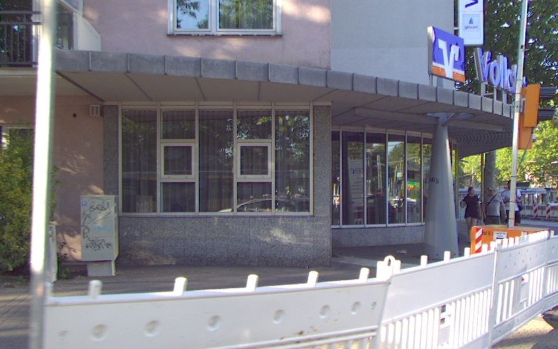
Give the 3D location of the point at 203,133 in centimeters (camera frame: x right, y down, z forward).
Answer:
(-147, -76, 1135)

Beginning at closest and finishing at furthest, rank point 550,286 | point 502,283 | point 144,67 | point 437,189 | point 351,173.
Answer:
point 502,283
point 550,286
point 144,67
point 437,189
point 351,173

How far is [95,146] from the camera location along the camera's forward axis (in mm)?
11090

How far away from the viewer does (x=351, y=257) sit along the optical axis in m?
12.2

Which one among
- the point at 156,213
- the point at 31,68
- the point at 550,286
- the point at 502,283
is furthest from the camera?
the point at 156,213

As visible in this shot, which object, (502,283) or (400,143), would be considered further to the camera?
(400,143)

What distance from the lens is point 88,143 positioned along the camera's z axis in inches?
436

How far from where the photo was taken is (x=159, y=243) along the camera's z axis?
1106 cm

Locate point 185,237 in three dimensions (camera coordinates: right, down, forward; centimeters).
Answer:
(-178, 114, 1106)

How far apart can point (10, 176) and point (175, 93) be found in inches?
125

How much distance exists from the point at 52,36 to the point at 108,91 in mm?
8313

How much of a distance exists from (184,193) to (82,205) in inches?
95.8

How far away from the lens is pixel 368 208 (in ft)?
51.4

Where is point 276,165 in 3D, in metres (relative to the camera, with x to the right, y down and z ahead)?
(-0.06, -0.16, 11.36)

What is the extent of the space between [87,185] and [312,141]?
4.33 metres

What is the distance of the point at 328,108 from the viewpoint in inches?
494

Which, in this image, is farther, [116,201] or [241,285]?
[116,201]

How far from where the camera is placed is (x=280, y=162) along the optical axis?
37.2 ft

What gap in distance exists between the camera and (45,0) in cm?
236

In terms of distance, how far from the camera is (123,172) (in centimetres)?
1110

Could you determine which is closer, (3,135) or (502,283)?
(502,283)

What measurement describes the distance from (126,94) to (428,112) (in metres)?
6.62

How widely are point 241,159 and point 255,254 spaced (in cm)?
177
